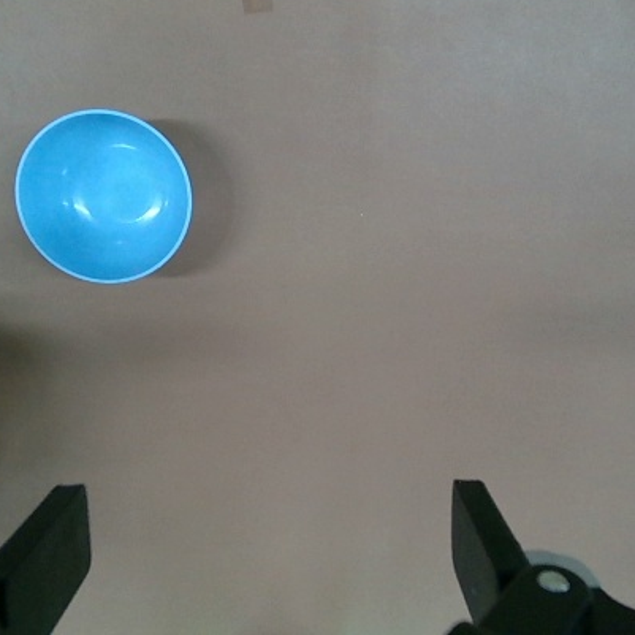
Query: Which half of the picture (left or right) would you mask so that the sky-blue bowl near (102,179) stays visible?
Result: right
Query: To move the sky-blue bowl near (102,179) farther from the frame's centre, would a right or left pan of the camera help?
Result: right
